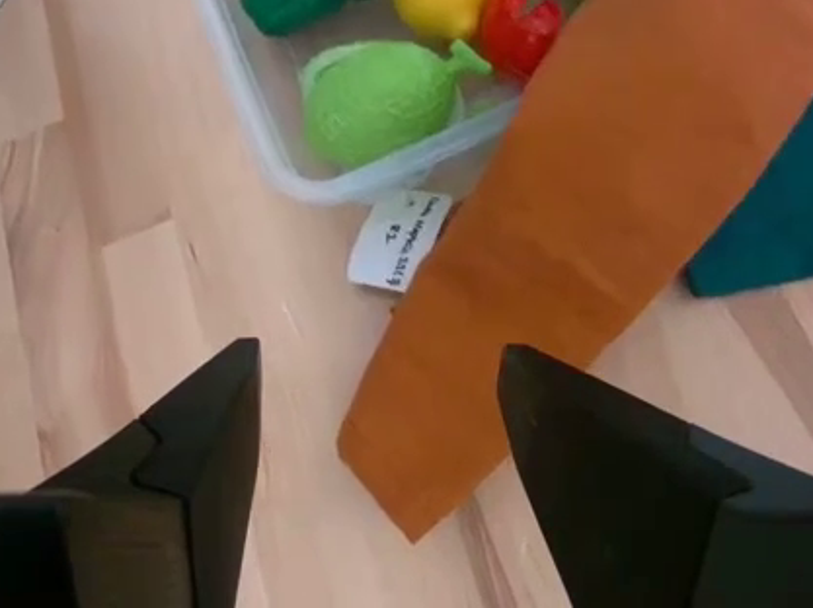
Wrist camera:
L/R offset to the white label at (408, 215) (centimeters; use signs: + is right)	+3
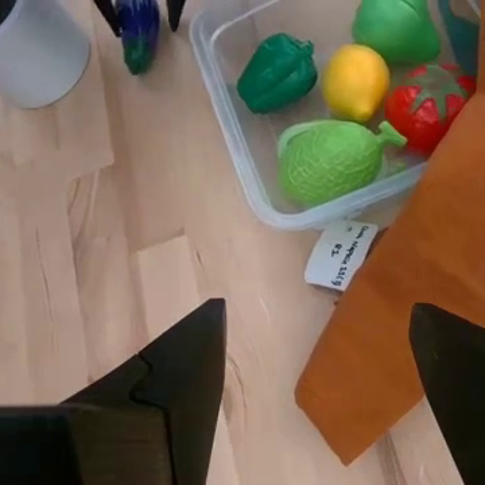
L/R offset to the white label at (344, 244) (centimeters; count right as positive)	+3
